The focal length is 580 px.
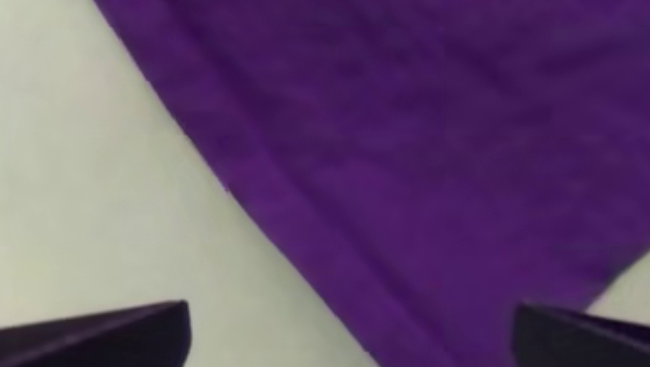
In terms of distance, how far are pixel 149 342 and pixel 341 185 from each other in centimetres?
11.4

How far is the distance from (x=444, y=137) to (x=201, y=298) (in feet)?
0.343

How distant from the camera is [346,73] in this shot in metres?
0.190

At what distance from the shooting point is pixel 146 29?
0.597ft

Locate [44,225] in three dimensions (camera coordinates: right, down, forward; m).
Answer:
(-0.104, 0.016, 0.197)

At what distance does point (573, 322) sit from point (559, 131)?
0.429 feet

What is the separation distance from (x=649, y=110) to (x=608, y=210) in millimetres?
43

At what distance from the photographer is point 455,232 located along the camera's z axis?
203mm

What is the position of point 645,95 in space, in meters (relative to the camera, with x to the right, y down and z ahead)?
(0.124, -0.034, 0.199)

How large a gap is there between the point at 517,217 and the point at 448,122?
44 millimetres

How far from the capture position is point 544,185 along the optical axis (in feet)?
0.668

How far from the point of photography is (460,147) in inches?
7.81

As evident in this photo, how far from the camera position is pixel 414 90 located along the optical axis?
0.633ft

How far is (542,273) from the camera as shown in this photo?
20.9 cm

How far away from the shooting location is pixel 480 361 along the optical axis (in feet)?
0.658

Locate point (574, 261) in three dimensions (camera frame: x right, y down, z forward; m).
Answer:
(0.096, 0.031, 0.210)

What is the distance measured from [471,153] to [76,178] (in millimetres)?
140

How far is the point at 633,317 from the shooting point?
0.226m
